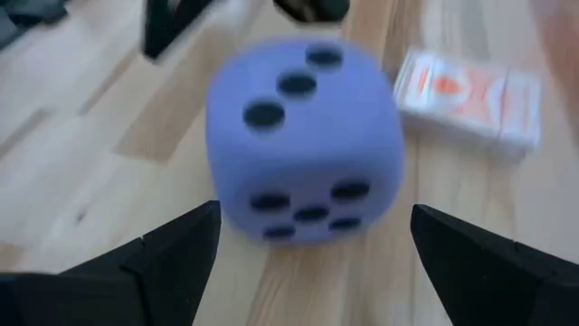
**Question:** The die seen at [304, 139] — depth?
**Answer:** 4.2in

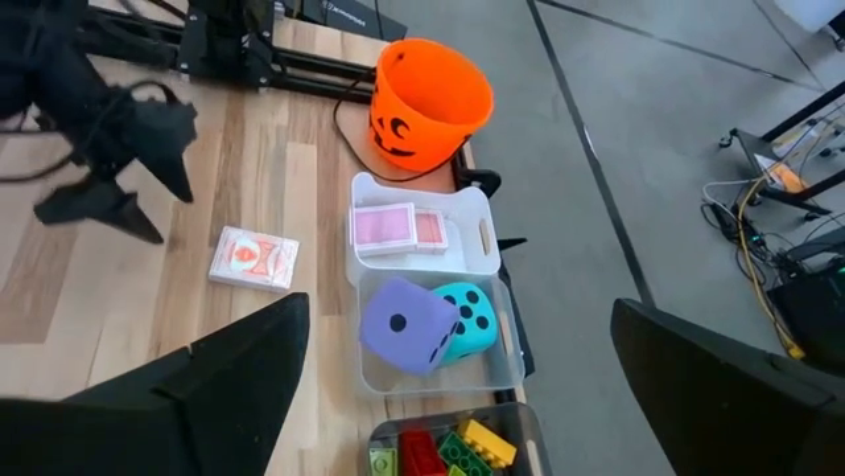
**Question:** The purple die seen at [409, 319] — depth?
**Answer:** 16.6in

